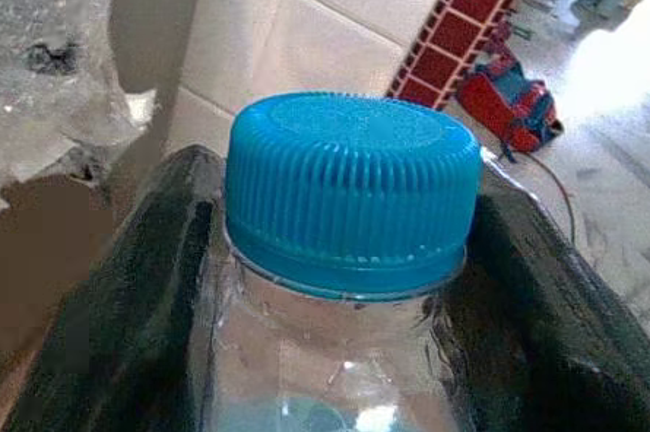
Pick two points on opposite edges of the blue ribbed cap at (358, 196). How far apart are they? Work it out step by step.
True size ≈ 2.9 cm
Edge pixels: (225, 182), (472, 209)
Size in the image = √((472 − 225)² + (209 − 182)²) = 248 px
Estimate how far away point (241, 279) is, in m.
0.072
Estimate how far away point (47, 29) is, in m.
0.313
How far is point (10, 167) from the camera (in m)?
0.338
